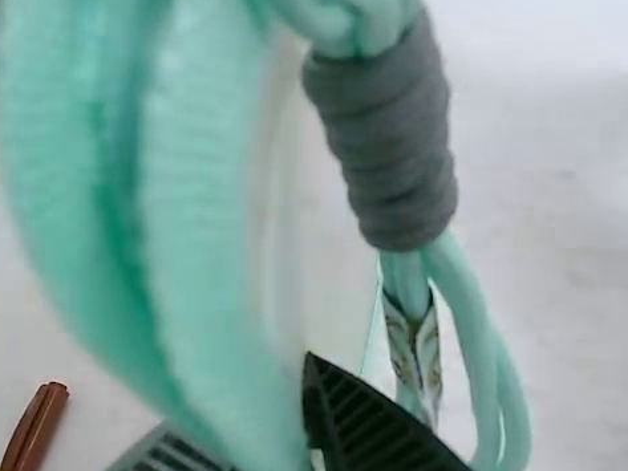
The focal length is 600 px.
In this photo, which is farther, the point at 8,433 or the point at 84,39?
the point at 8,433

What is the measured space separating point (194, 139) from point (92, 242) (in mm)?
28

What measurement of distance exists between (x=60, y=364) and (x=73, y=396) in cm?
1.4

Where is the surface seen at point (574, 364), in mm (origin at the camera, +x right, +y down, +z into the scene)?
(94, 46, 219)

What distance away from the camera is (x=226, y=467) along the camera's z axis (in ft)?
0.454

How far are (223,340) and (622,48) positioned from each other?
0.248 metres

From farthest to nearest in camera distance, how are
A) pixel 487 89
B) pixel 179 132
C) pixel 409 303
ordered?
pixel 487 89 → pixel 409 303 → pixel 179 132

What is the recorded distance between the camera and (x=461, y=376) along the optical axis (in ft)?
0.720

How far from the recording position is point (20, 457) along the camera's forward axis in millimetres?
207

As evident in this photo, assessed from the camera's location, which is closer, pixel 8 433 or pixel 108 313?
pixel 108 313

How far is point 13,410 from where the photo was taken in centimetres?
22.5

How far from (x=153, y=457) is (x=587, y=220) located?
0.618 feet

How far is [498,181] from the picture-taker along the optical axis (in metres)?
0.255

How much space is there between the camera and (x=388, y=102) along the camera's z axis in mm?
120

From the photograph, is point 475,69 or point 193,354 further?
point 475,69

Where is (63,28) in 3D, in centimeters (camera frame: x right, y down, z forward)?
(-4.3, -3.6, 10.5)

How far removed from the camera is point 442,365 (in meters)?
0.222

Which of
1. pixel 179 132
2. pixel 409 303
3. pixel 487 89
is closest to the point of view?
pixel 179 132

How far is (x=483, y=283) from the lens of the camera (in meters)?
0.235

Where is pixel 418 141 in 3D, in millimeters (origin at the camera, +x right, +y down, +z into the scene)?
(22, -20, 128)

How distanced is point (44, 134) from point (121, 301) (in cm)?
3.4

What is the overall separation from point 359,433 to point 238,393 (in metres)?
0.034

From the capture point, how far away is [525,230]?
0.244m
